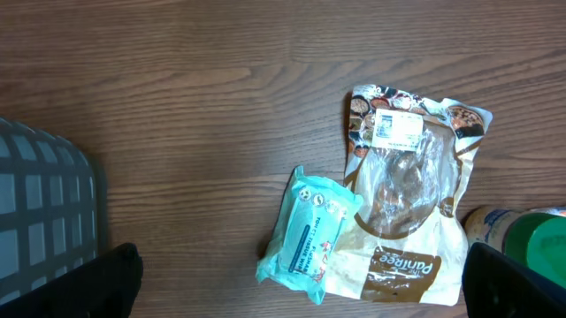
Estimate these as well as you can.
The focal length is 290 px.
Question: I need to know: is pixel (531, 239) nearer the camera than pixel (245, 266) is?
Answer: Yes.

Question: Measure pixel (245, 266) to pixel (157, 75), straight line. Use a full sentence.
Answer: The vector from pixel (245, 266) to pixel (157, 75) has a length of 23.2 centimetres.

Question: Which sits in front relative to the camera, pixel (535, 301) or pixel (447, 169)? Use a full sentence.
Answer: When pixel (535, 301) and pixel (447, 169) are compared by distance to the camera, the closer is pixel (535, 301).

